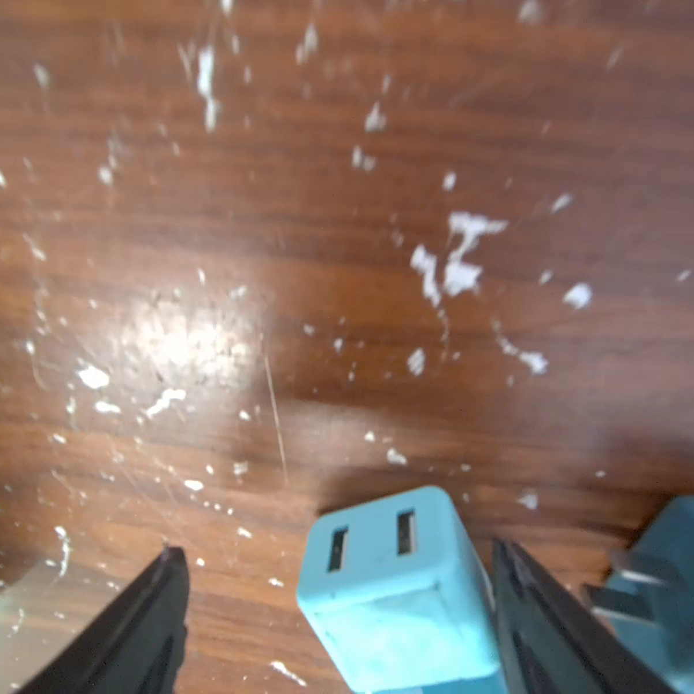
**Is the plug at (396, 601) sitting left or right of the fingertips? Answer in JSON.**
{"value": "right"}

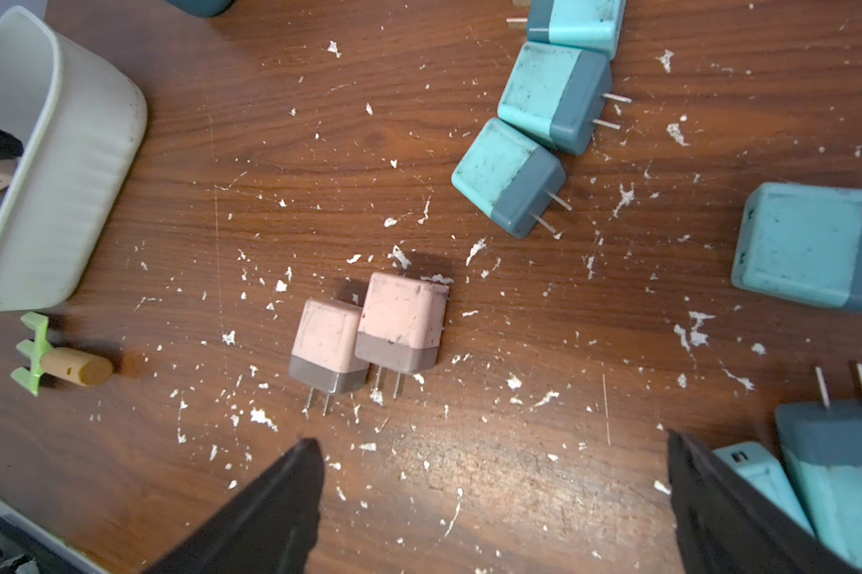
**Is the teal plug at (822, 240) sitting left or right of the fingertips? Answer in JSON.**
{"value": "right"}

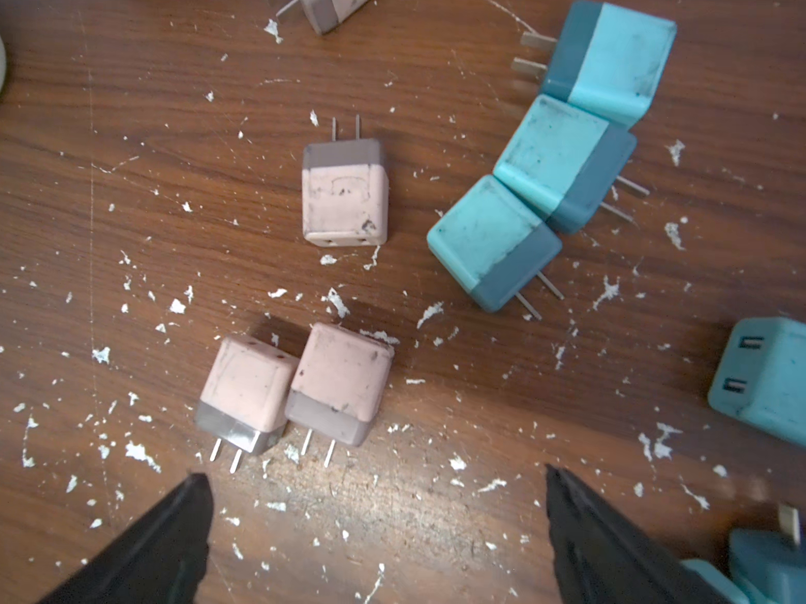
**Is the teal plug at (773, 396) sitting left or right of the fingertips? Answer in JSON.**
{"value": "right"}

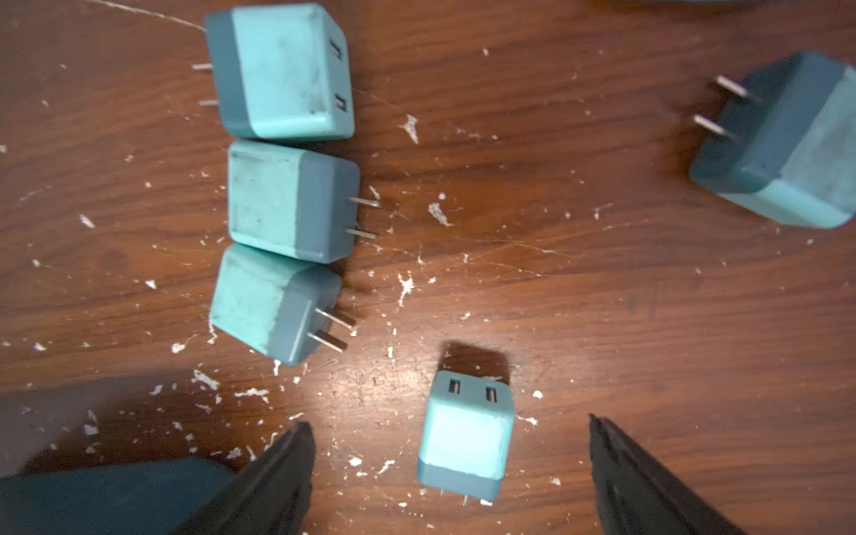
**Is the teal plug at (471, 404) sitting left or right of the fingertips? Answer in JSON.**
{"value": "right"}

